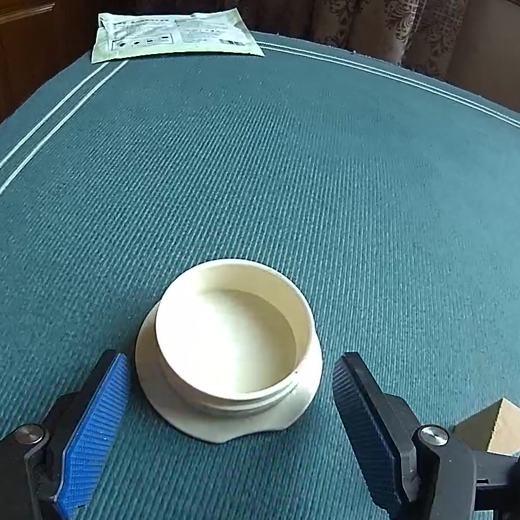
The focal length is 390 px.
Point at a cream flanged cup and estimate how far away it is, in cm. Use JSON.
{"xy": [229, 361], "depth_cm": 11.6}
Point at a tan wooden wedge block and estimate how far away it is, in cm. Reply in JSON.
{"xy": [501, 430], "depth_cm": 9.1}
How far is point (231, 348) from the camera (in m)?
0.119
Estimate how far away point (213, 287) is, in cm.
13.1
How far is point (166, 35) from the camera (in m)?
0.302
